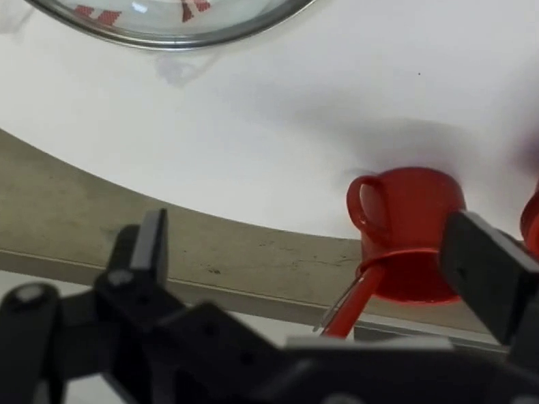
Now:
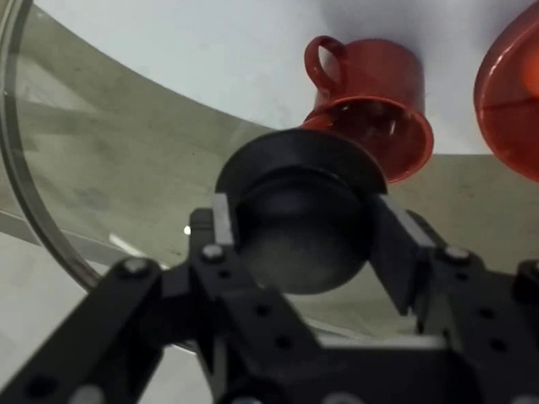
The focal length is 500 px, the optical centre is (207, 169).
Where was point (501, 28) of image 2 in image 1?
[535, 153]
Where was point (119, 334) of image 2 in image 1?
on the gripper
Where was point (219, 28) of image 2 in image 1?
[253, 172]
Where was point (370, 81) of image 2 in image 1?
[416, 229]
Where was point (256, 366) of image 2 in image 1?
on the gripper
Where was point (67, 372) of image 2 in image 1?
on the gripper
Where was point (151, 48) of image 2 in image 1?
[188, 190]
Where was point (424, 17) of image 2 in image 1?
[456, 151]
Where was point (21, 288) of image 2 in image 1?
hidden
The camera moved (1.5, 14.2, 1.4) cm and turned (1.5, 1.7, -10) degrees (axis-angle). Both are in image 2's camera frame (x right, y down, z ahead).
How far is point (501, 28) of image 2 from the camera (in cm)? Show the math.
In image 1: (535, 153)
Lens distortion: small
Without the rotation = (535, 153) rotated by (-1.5, -1.7, 10) degrees = (511, 221)
Parallax in y = 221 − 28 = 193 px
Pixels from centre = 221 − 169 = 52 px
Depth = (focal length × move down − pixels from centre × move ahead) ÷ parallax = (500 × 14.2 − 52 × 1.4) ÷ 193 = (7100 − 72.8) ÷ 193 = 7027.2 ÷ 193 = 36.4 cm
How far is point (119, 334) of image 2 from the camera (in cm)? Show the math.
In image 1: it moves with the camera, so can't triangulate
Depth by eye ≈ 9.5 cm
